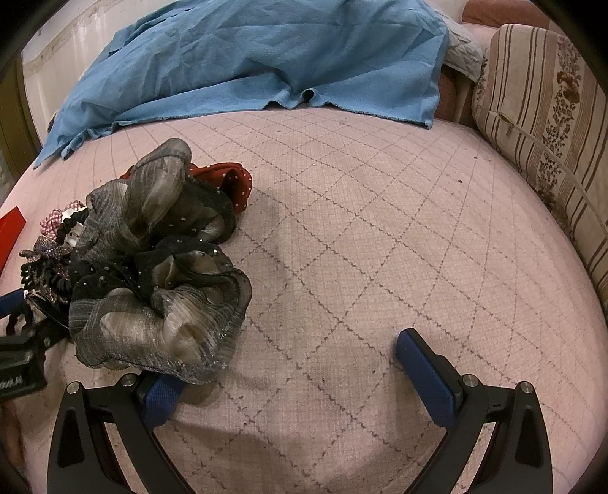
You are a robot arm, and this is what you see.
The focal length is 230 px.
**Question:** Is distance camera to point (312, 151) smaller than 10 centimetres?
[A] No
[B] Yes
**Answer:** A

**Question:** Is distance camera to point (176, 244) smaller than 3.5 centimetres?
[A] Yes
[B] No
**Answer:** B

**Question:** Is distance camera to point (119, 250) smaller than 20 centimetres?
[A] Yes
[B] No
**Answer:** A

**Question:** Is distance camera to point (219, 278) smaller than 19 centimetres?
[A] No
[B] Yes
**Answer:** B

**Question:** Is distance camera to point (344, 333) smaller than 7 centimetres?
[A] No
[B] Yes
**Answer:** A

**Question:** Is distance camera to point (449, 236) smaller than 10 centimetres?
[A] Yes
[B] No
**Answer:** B

